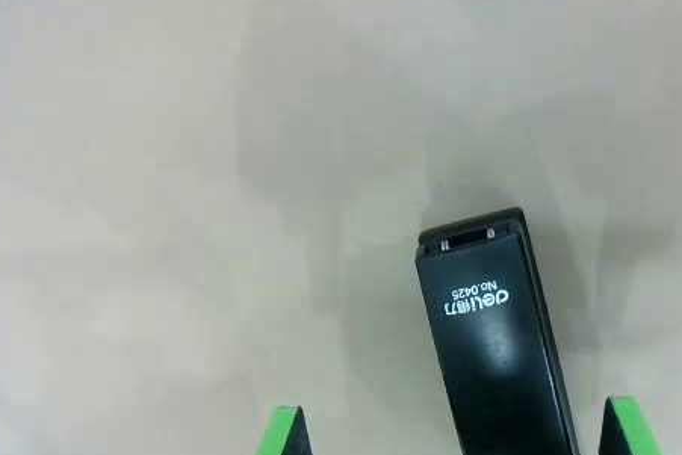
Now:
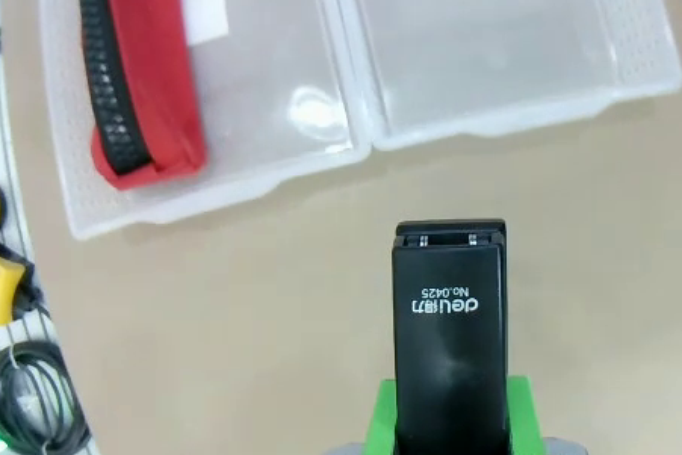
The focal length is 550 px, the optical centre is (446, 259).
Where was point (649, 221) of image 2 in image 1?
out of view
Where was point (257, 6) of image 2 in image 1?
out of view
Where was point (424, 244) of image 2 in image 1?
moved
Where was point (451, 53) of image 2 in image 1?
out of view
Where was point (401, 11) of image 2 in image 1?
out of view
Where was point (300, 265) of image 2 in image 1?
out of view
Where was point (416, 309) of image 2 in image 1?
moved
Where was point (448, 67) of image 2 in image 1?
out of view
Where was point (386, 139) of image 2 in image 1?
out of view
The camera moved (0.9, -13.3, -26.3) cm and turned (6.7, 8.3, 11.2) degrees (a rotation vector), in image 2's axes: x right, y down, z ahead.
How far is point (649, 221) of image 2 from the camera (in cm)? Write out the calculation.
In image 1: out of view, so can't triangulate
Depth ≈ 42.4 cm
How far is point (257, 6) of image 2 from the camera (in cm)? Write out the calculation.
In image 1: out of view, so can't triangulate
Depth ≈ 37.1 cm
